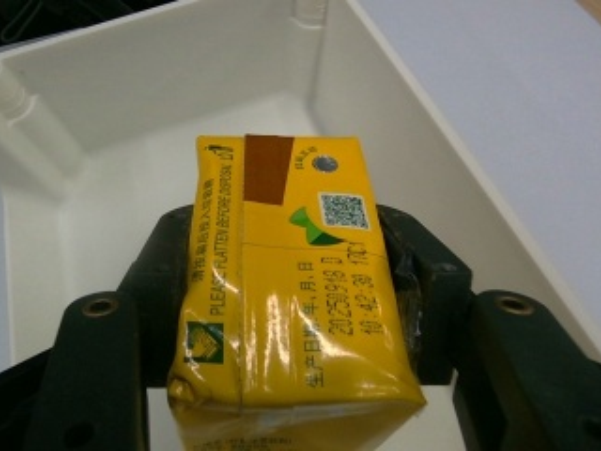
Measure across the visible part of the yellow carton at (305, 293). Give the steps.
Actual size ~ 3.9 cm
Opposite edges: (188, 293), (393, 293)
Apparent size = 393 - 188 = 205 px
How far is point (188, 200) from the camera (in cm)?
24.7
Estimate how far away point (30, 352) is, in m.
0.191
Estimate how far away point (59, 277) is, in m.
0.226
